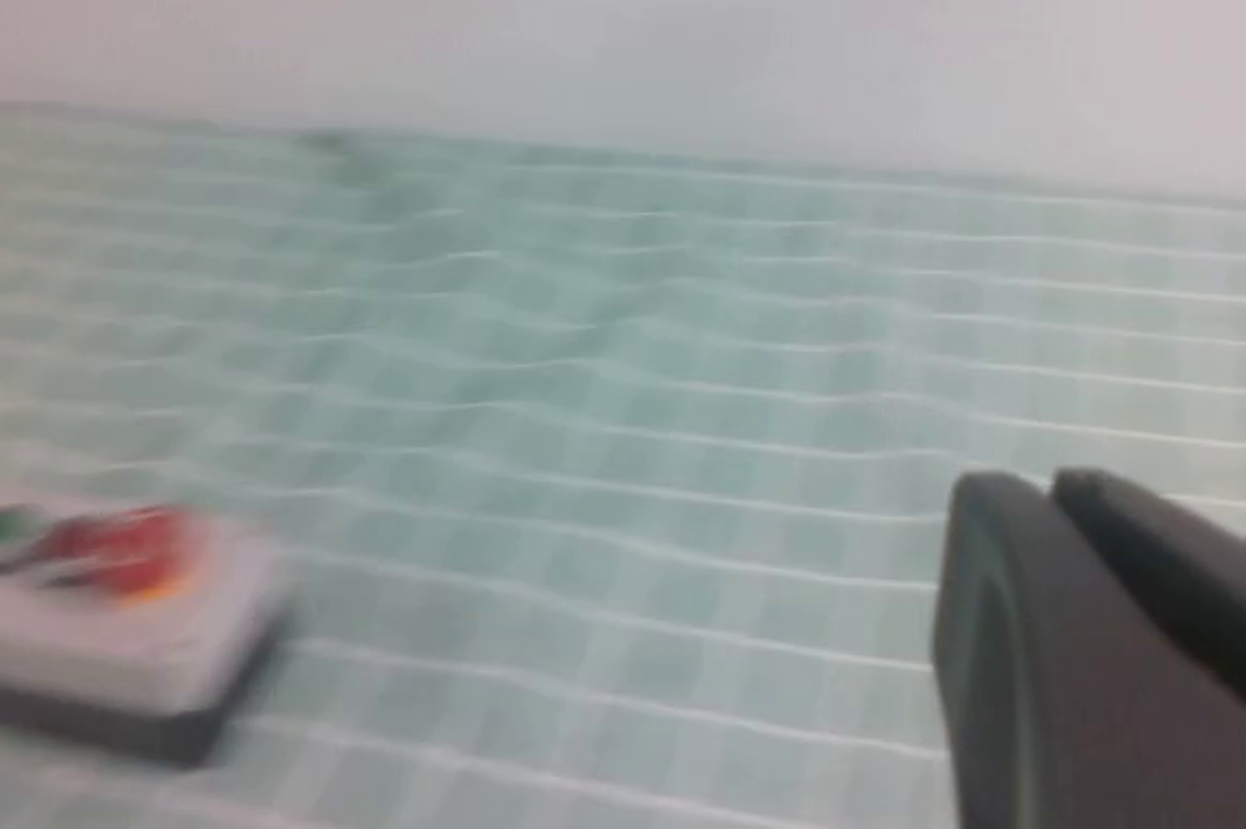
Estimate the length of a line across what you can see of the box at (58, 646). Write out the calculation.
Actual size ≈ 9.2 cm
Edge pixels: (47, 733), (79, 498)
Size in the image = sqrt((79 - 47)^2 + (733 - 498)^2) = 237 px
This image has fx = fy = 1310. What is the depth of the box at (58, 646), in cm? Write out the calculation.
Depth = focal length * actual size / size in the image = 1310 * 9.2 / 237 = 50.9 cm
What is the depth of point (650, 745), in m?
0.503
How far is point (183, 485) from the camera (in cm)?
64.9
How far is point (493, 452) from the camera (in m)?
0.644
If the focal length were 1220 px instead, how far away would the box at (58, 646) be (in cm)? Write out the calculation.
Depth = focal length * actual size / size in the image = 1220 * 9.2 / 237 = 47.4 cm
